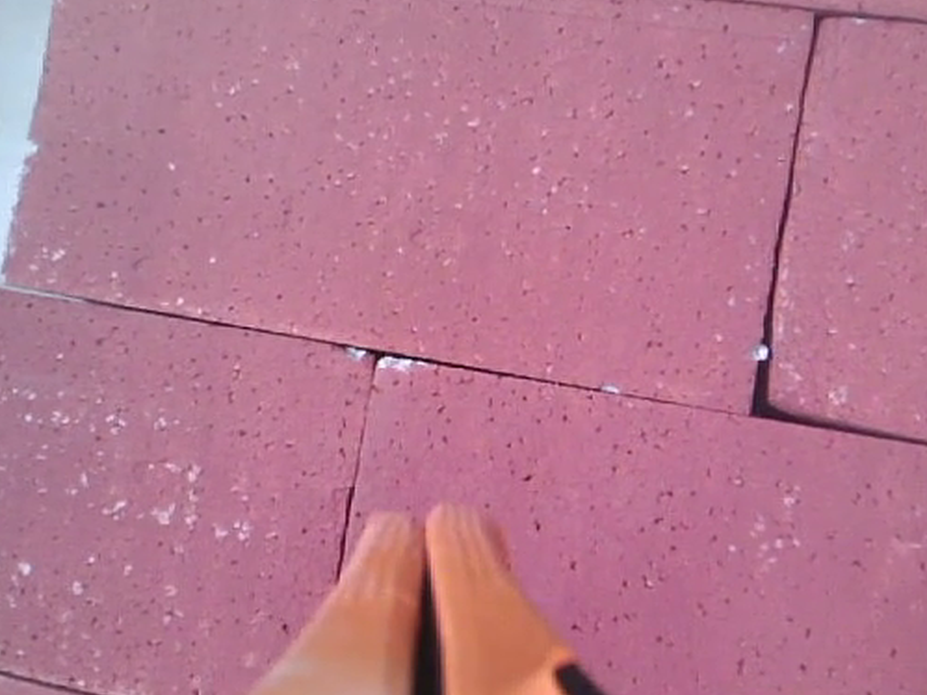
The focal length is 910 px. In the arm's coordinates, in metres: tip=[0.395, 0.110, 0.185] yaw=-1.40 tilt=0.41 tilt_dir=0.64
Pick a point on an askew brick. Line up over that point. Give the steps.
Askew brick: pixel (95, 495)
Spot straight below the gripper: (521, 449)
Gap right in the image ≈ -0.134 m
Gap up in the image ≈ -0.019 m
Image right, in the arm's axes = (cos(yaw), sin(yaw)) = (cos(-1.40), sin(-1.40)) = (0.170, -0.985)
Image up, in the arm's axes = (-sin(yaw), cos(yaw)) = (0.985, 0.170)
Move = gap right * image right + gap up * image up = -0.134 * (0.170, -0.985) + (-0.019) * (0.985, 0.170) = (-0.041, 0.129) m
New position = tip + move = (0.395, 0.110) + (-0.041, 0.129) = (0.354, 0.239) m
Length of the move = sqrt((-0.041)^2 + 0.129^2) = 0.135 m
Lined up before the move (within 0.02 m)? 0.135 >= 0.02, so no
